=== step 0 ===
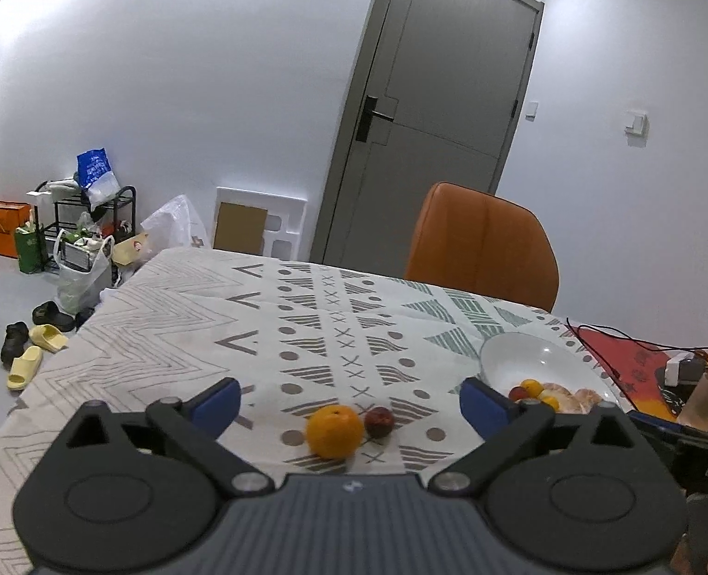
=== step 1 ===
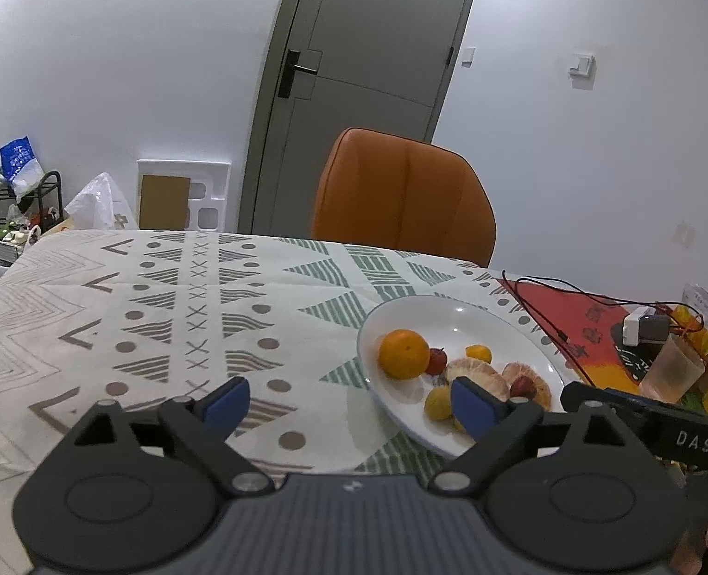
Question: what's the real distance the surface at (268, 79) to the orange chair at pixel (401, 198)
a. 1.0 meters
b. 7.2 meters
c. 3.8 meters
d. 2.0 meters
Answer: a.

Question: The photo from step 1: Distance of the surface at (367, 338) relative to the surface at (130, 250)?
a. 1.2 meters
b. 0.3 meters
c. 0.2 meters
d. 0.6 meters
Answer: b.

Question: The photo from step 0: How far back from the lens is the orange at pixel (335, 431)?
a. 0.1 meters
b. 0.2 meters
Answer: b.

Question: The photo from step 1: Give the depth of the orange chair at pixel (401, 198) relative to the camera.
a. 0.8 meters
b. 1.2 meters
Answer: a.

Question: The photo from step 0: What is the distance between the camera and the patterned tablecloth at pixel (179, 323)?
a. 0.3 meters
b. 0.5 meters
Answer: a.

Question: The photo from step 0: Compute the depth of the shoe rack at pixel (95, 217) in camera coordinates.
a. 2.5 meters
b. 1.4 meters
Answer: b.

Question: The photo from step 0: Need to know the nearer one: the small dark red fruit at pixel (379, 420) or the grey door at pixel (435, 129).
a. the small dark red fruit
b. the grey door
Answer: a.

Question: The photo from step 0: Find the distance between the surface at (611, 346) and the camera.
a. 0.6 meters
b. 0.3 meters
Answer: a.

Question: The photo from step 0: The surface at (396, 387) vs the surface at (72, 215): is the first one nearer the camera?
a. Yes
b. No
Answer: a.

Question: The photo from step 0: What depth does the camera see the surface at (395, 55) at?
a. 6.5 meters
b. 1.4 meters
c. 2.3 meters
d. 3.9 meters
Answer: b.

